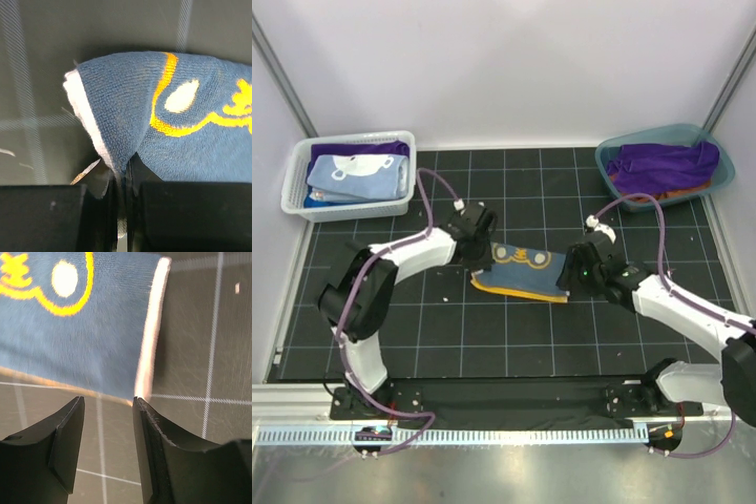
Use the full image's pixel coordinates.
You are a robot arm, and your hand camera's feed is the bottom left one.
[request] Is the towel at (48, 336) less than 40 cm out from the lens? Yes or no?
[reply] yes
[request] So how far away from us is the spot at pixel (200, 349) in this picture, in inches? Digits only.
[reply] 6.9
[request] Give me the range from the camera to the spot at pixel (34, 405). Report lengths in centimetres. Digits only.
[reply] 24.5
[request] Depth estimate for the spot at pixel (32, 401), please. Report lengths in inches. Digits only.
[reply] 9.6
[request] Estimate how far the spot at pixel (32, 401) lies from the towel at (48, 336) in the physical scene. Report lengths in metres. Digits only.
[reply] 0.095
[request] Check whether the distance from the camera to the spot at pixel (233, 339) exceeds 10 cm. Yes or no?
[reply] yes
